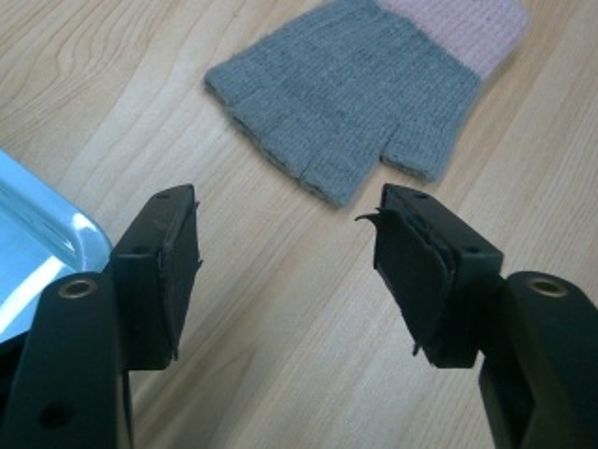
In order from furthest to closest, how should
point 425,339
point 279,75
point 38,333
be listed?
point 279,75
point 425,339
point 38,333

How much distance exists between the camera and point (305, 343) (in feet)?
0.543

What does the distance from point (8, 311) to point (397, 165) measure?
17.9 cm

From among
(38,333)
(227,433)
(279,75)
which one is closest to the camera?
(38,333)

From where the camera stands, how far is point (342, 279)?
0.582 ft

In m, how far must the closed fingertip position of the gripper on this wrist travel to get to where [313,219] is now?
0.077

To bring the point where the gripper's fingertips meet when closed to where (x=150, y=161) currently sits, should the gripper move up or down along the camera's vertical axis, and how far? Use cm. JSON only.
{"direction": "up", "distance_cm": 2.4}

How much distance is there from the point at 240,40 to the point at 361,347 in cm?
16.3

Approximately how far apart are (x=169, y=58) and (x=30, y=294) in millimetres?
127

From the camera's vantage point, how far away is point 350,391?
0.163m

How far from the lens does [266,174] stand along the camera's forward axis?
18.7cm

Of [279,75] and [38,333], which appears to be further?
[279,75]

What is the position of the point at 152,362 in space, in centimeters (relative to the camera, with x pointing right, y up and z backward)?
(-3.0, -2.8, -8.1)

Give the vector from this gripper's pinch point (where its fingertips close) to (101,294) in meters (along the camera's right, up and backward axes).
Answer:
(-0.029, -0.017, 0.039)

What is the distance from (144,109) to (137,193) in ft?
0.143

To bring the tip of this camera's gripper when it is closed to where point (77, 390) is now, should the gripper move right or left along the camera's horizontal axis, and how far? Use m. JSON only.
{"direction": "left", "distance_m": 0.024}

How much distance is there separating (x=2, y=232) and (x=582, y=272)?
0.847 ft

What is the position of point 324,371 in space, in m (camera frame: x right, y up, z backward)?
(0.010, -0.059, -0.163)

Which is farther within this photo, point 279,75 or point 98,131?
point 279,75

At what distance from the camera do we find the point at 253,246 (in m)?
0.175

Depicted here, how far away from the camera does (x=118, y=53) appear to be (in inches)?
7.64

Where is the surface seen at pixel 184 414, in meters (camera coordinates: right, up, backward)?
(-0.043, -0.071, -0.148)

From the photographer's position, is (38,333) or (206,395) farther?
(206,395)

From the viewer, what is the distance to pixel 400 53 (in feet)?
0.729

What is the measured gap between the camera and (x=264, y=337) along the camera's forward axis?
16.3cm

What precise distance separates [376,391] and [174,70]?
174mm

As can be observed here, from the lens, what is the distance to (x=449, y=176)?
205 mm
